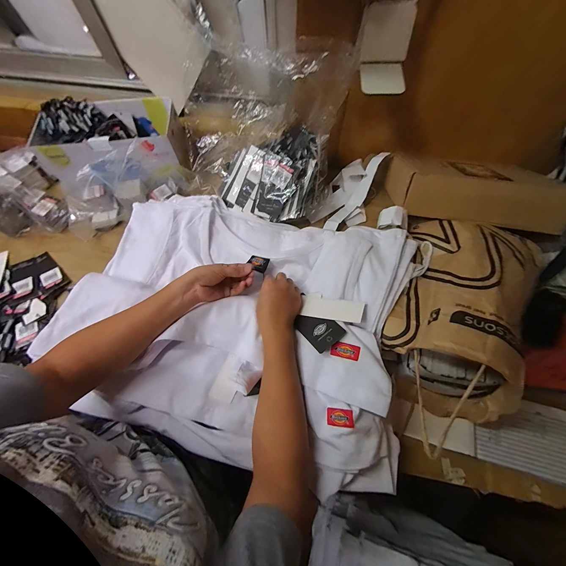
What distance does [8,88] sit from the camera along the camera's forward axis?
65.8 cm

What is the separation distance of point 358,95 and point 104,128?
20.53 inches

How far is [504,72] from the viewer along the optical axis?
0.449 m

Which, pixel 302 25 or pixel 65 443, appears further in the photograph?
pixel 302 25

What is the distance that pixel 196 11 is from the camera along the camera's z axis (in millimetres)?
456

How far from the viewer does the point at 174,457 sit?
0.318m

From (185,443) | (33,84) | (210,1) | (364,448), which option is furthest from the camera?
(33,84)

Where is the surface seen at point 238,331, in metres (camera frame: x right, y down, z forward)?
(-0.072, 0.078, 0.415)

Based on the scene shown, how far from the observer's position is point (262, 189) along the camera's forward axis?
526 millimetres

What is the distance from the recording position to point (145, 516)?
0.217m

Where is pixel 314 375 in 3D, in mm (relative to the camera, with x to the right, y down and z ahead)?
(46, 132, 369)

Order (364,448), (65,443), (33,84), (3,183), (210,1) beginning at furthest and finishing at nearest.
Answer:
(33,84) → (3,183) → (210,1) → (364,448) → (65,443)

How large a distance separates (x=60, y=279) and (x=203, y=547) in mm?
532

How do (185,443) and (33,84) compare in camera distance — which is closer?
(185,443)

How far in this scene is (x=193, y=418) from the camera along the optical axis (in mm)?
381

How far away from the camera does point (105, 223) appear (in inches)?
22.49

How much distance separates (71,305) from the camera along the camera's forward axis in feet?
1.364

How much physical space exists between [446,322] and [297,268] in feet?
0.815

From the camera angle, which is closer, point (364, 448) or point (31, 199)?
point (364, 448)

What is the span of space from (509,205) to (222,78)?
0.568 meters

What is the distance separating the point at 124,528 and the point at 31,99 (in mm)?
986

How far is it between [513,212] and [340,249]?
288mm

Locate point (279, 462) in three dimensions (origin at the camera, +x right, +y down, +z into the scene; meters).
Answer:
(-0.004, 0.213, 0.306)
